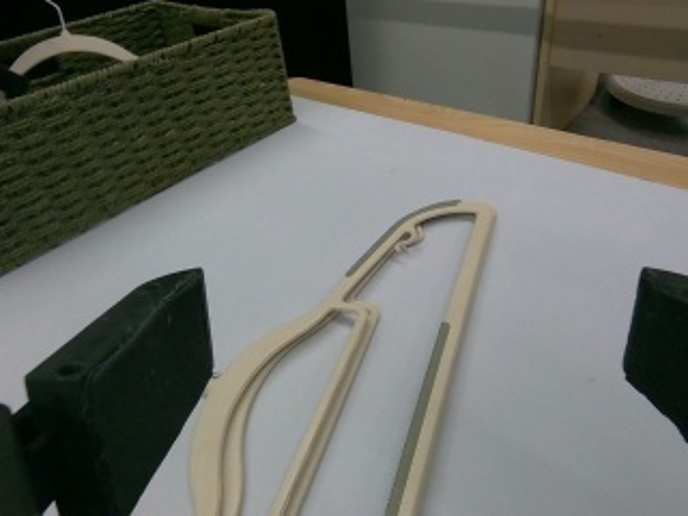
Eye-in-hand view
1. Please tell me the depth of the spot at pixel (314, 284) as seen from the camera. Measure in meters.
0.337 m
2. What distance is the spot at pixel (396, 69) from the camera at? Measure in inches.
65.4 in
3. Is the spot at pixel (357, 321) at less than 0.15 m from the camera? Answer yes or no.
no
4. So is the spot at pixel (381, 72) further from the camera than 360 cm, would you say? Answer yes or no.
no
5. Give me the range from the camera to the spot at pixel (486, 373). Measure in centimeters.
25.8 cm
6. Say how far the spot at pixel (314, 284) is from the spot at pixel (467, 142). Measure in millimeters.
240 mm
